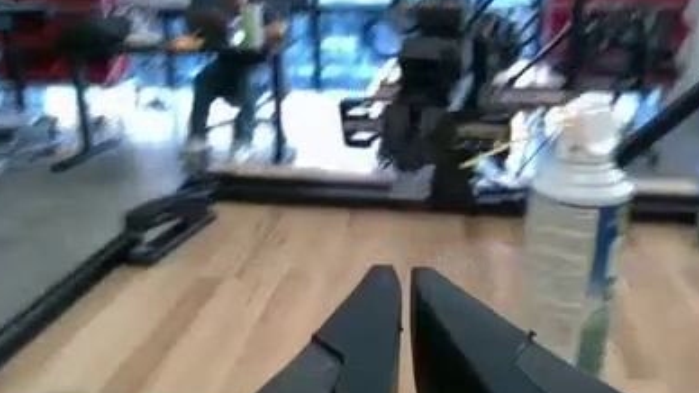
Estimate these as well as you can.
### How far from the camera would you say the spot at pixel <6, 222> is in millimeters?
about 2876mm

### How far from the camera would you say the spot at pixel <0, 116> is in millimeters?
about 4122mm

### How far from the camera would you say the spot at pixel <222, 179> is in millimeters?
about 858mm

